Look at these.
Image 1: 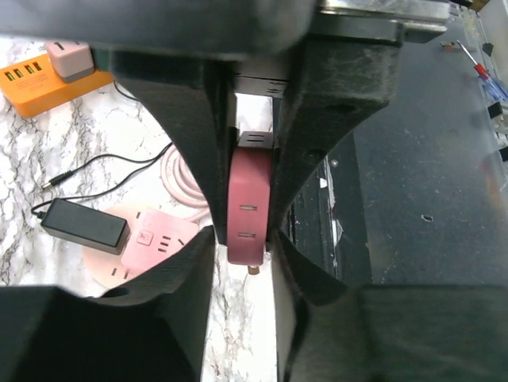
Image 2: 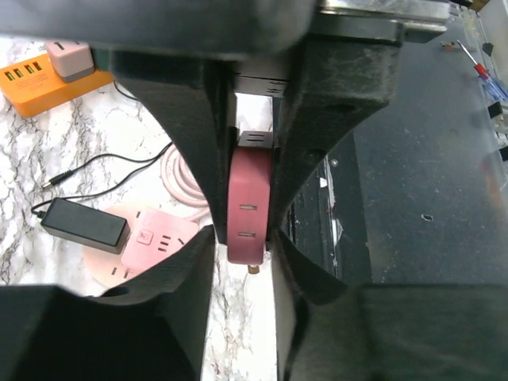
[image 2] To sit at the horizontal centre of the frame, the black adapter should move right.
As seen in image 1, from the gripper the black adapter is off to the left.
